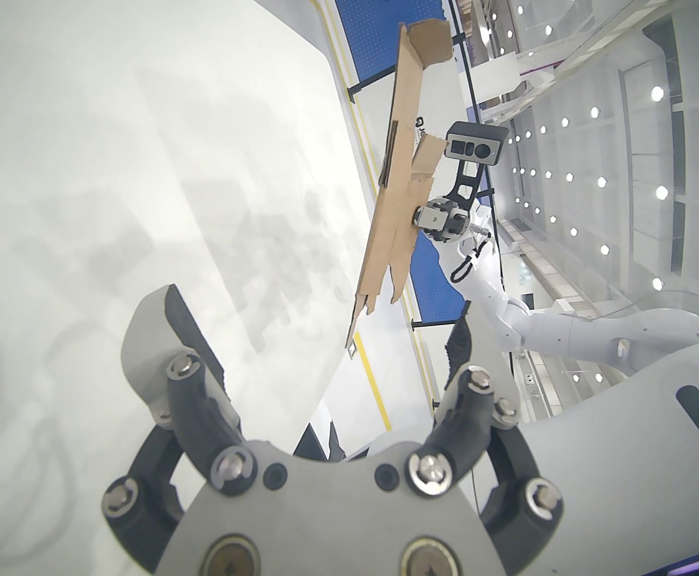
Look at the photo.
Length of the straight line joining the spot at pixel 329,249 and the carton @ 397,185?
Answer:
roughly 290 millimetres
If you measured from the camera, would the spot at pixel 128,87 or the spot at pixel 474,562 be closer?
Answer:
the spot at pixel 474,562
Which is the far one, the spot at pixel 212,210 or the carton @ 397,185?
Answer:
the spot at pixel 212,210
